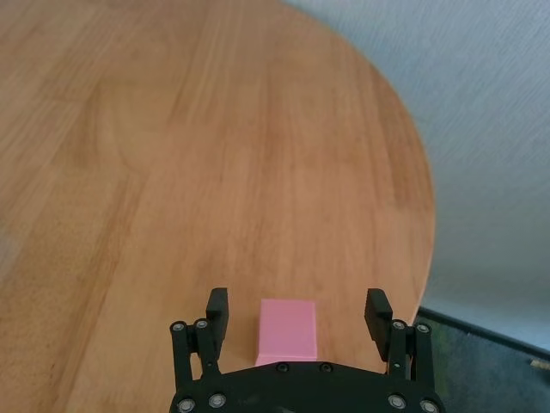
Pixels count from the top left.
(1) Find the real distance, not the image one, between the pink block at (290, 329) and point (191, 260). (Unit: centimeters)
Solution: 9 cm
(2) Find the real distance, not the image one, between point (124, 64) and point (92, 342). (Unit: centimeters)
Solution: 27 cm
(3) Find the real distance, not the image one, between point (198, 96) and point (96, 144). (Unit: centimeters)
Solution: 10 cm
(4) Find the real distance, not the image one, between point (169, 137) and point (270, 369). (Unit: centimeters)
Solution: 23 cm
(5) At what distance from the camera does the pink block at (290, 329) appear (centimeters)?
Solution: 18 cm
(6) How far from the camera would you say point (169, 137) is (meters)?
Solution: 0.29 m
